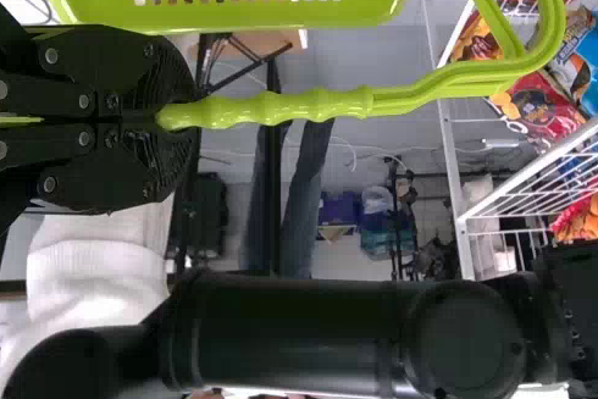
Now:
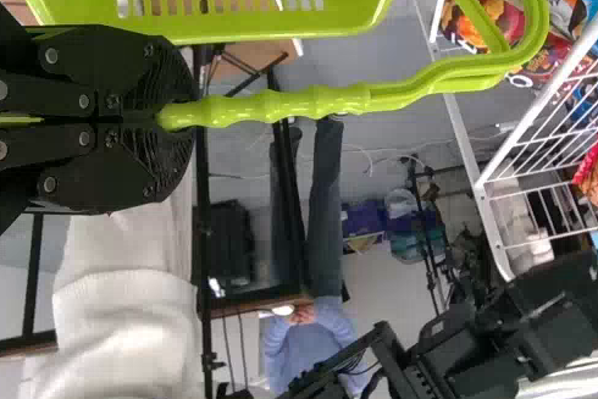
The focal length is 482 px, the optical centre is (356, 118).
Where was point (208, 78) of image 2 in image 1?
[211, 62]
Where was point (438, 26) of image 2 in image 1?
[448, 58]
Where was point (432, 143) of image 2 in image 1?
[418, 148]
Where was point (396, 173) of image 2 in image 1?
[377, 171]
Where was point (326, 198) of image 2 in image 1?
[307, 188]
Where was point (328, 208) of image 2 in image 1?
[308, 198]
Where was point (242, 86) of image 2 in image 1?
[243, 71]
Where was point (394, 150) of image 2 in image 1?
[379, 149]
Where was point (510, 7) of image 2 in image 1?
hidden
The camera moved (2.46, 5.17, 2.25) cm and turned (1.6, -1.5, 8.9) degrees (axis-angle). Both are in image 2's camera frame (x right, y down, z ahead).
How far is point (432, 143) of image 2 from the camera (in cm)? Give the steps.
Same point in image 1: (418, 148)
Lens distortion: small
Corrected for the turn = (418, 148) rotated by (-1.6, 1.5, -8.9) degrees = (436, 151)
Parallax in y = 151 − 143 = 8 px, too small to triangulate
Depth by eye ≈ 310.5 cm
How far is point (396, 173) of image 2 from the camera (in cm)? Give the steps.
Same point in image 1: (377, 171)
Lens distortion: small
Corrected for the turn = (377, 171) rotated by (-1.6, 1.5, -8.9) degrees = (399, 180)
Parallax in y = 180 − 173 = 7 px, too small to triangulate
Depth by eye ≈ 347.7 cm
